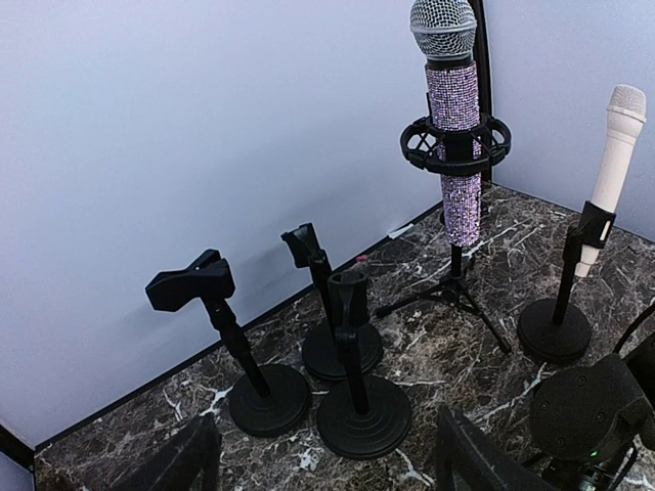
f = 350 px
Of point (559,197) and point (348,21), which one is farther from the camera? -> point (559,197)
How far does the camera sit from point (386,279)? -> 58.2 centimeters
Can you tell me which is farther away, point (231,153) or point (299,322)? -> point (299,322)
Say the depth of point (108,311). -> 43.2 centimeters
please estimate depth for point (284,375) -> 44.0 centimeters
Estimate how far point (231,153) lies from point (386,279) in the physical scene. -> 31.9 centimeters
How far is point (284,375) to point (559,197)? -> 74.1 centimeters
